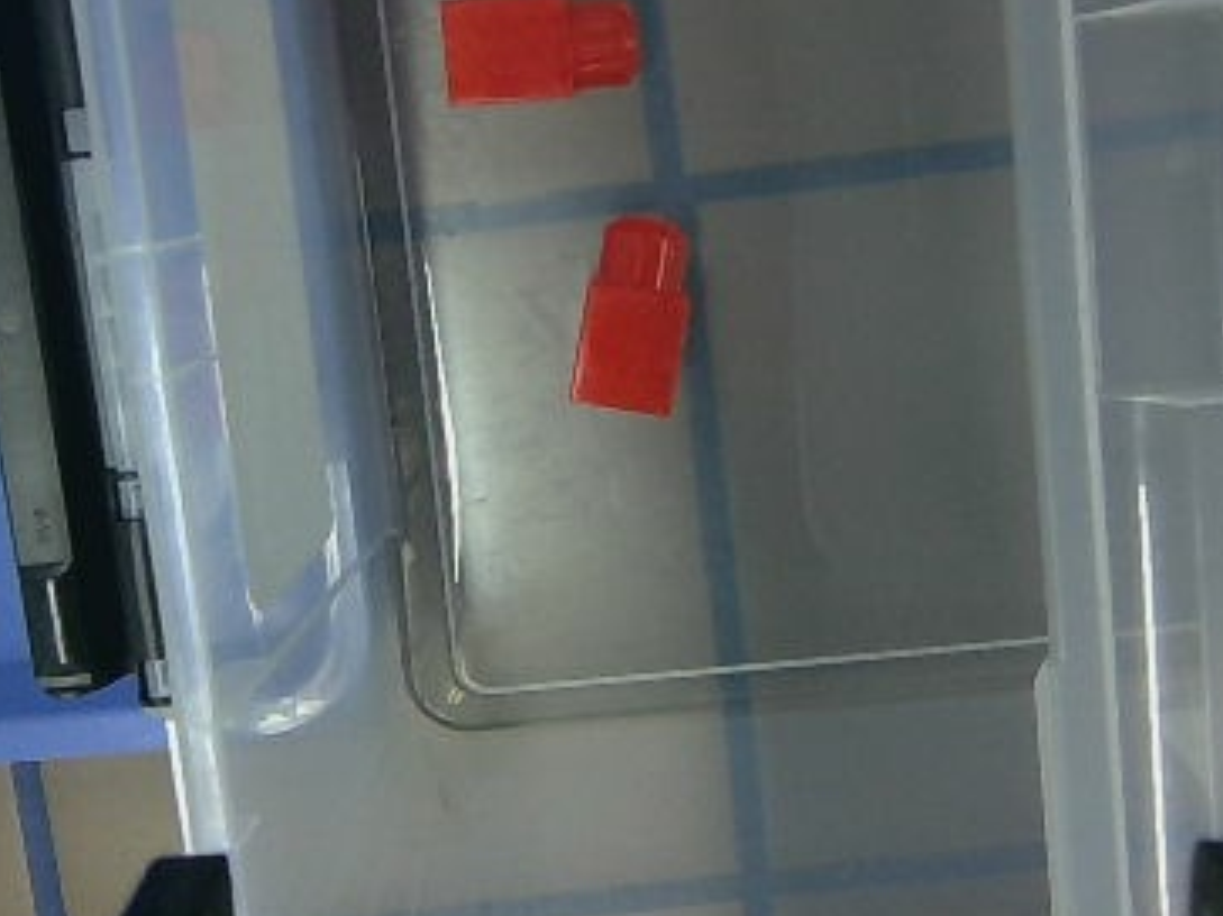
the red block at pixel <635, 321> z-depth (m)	0.468
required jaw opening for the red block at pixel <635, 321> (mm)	30
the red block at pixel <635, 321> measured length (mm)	57
